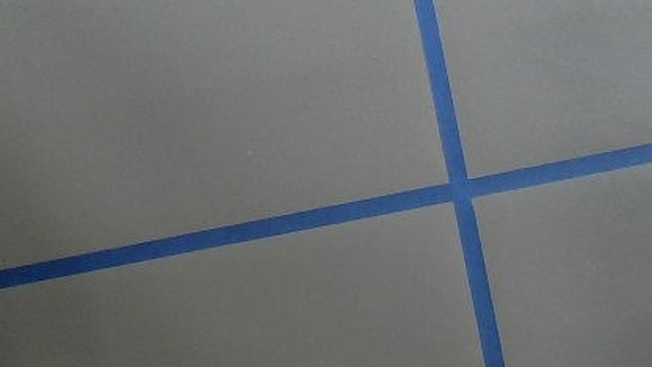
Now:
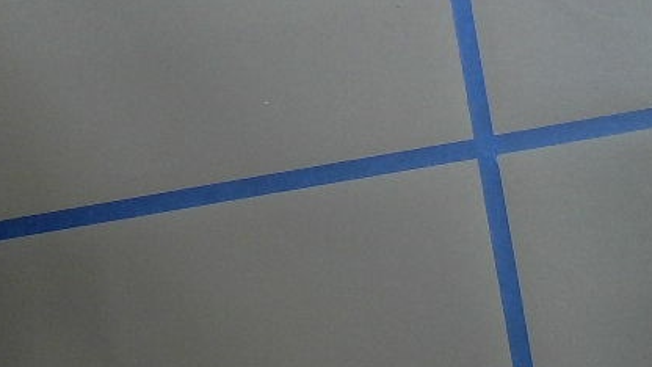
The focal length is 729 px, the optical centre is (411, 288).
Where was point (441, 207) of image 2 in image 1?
[418, 249]
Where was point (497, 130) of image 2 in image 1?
[471, 175]
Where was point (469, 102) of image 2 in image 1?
[443, 148]
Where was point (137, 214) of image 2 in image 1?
[126, 261]
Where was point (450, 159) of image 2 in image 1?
[427, 202]
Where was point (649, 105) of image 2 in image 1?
[616, 147]
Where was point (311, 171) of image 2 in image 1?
[293, 217]
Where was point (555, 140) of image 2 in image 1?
[527, 182]
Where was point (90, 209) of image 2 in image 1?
[81, 257]
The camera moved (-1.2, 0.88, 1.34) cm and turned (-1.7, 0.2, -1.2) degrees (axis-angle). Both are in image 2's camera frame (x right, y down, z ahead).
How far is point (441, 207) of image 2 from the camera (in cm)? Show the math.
Same point in image 1: (418, 249)
Lens distortion: small
With the camera's turn undone = (418, 249) rotated by (1.7, -0.2, 1.2) degrees = (417, 227)
Parallax in x = 417 - 441 = -24 px
Pixels from centre = 417 - 411 = 6 px
Depth = (focal length * move right - pixels from centre * move ahead) / parallax = (729 * (-1.2) - 6 * 1.34) / (-24) = (-874.8 - 8.04) / (-24) = -882.84 / (-24) = 36.8 cm
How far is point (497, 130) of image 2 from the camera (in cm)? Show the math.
Same point in image 1: (471, 175)
Lens distortion: small
With the camera's turn undone = (471, 175) rotated by (1.7, -0.2, 1.2) degrees = (471, 154)
Parallax in x = 471 - 497 = -26 px
Pixels from centre = 471 - 411 = 60 px
Depth = (focal length * move right - pixels from centre * move ahead) / parallax = (729 * (-1.2) - 60 * 1.34) / (-26) = (-874.8 - 80.4) / (-26) = -955.2 / (-26) = 36.7 cm
